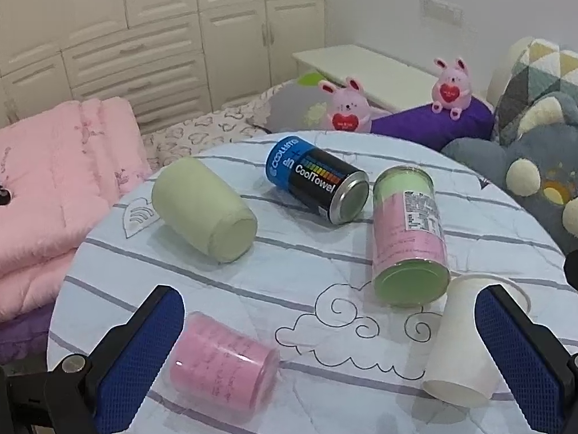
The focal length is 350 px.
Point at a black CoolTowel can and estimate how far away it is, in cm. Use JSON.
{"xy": [318, 176], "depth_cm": 36.1}
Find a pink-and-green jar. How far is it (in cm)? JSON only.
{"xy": [409, 234], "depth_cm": 28.0}
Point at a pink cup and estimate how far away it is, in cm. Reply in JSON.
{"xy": [224, 368], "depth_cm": 19.7}
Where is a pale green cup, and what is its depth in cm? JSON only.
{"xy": [204, 211], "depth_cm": 31.2}
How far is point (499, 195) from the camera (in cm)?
41.6
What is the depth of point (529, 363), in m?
0.07
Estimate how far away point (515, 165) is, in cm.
76.9
